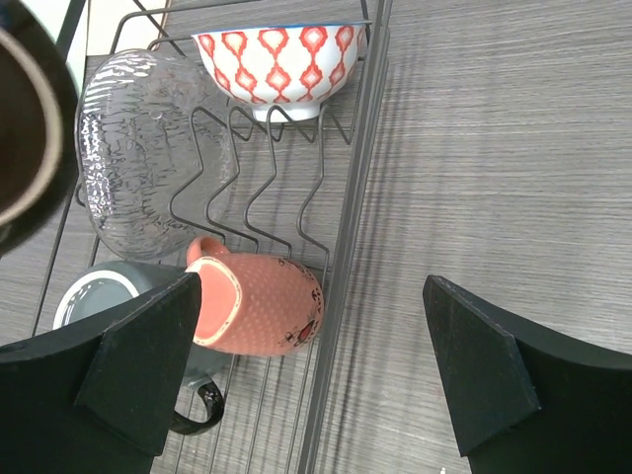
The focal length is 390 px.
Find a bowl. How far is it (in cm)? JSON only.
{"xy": [292, 66], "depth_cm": 22.6}
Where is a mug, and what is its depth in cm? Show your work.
Pixel: (262, 300)
Endpoints: (236, 353), (263, 255)
Size in the image = sqrt((263 - 236)^2 + (353 - 255)^2) = 102 px
Physical size ≈ 5.9 cm
Depth = focal length * physical size / size in the image = 390 * 5.9 / 102 = 22.6 cm
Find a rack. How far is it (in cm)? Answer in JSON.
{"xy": [337, 285], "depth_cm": 19.8}
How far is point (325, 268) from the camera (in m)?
0.30
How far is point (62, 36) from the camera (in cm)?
29.0
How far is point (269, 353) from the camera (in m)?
0.24
